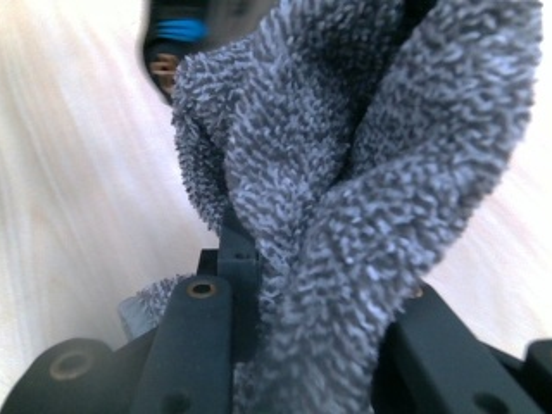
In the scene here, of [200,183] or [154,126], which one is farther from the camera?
[154,126]

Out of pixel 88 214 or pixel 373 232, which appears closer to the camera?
pixel 373 232

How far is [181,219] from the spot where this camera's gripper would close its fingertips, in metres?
0.096

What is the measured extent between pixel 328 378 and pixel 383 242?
0.025 m

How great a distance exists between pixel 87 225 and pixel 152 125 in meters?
0.073

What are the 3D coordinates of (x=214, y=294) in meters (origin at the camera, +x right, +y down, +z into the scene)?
(-0.012, 0.017, 0.071)

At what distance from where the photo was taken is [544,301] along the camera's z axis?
7.36 inches

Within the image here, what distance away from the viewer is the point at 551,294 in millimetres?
189

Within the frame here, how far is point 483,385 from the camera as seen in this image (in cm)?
5.3

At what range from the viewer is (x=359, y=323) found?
6.4 cm

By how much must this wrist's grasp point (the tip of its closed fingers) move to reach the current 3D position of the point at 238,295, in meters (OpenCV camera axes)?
(-0.008, 0.011, -0.033)

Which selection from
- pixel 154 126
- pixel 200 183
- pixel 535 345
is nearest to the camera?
pixel 535 345

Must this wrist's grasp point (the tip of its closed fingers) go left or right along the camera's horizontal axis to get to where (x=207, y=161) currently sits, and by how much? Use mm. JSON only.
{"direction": "left", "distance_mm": 18}

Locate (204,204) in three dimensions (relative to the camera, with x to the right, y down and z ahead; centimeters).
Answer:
(-2.0, -0.1, 10.5)

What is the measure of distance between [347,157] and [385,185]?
20 mm

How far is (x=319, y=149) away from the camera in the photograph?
8.3cm

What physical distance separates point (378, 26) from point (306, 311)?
0.054 m

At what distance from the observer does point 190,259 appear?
184mm

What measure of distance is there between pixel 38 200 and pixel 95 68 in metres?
0.104

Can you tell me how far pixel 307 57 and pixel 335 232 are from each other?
0.035 meters

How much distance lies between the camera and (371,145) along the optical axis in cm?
7.9

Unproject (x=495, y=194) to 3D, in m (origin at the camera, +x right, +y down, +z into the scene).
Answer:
(0.120, -0.007, 0.214)

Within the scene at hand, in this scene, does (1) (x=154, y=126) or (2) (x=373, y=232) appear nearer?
(2) (x=373, y=232)

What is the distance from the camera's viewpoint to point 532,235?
0.204 meters

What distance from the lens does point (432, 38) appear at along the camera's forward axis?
0.065m

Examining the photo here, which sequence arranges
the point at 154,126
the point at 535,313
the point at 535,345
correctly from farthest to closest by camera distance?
1. the point at 154,126
2. the point at 535,313
3. the point at 535,345

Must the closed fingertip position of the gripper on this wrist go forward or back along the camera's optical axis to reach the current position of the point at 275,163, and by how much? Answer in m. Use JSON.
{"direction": "back", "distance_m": 0.030}
